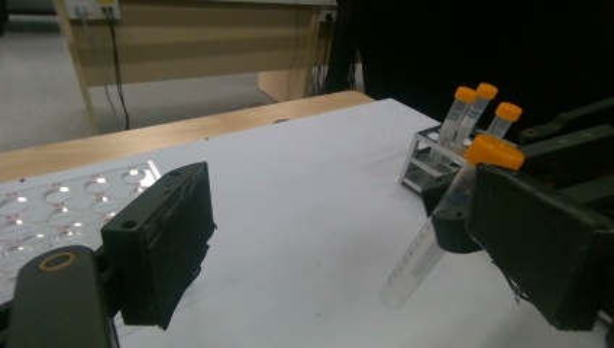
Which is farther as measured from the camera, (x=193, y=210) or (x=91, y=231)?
(x=91, y=231)

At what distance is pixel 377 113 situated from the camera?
0.578 metres

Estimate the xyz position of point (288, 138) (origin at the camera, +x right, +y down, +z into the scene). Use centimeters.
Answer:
(-2.6, -5.2, 46.3)

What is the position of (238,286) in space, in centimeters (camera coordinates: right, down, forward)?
(-5.5, 9.1, 25.4)

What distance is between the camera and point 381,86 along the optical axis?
1455 mm

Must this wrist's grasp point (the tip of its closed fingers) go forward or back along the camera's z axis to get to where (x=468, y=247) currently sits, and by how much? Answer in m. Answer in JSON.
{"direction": "forward", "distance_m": 0.024}

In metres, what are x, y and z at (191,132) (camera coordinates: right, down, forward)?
(-0.175, -0.063, 0.478)

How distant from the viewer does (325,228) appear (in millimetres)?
321

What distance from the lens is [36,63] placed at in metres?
2.306

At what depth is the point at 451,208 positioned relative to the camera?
0.470 feet

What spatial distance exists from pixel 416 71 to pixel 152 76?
114.7cm

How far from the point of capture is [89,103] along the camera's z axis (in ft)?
4.510

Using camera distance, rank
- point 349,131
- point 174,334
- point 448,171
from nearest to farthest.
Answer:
point 174,334 → point 448,171 → point 349,131

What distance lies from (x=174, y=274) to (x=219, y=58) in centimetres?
163.2

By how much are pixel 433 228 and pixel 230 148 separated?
32.3 centimetres

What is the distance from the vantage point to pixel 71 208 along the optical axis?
0.206 meters

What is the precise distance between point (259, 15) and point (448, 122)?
142.8cm

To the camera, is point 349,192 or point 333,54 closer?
point 349,192

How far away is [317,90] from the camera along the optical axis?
1943 mm

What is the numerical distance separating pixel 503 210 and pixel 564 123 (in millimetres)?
107

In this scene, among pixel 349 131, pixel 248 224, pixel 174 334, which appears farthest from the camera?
pixel 349 131

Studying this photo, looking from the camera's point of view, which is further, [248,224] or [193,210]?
[248,224]

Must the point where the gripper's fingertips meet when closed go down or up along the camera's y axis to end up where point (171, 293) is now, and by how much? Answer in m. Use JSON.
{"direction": "down", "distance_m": 0.021}

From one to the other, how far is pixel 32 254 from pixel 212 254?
12.6 centimetres

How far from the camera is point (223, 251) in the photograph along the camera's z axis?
0.922ft

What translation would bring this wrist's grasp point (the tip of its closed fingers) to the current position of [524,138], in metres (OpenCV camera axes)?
(0.105, -0.026, 0.050)

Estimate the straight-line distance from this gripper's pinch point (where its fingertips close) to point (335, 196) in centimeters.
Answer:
25.4
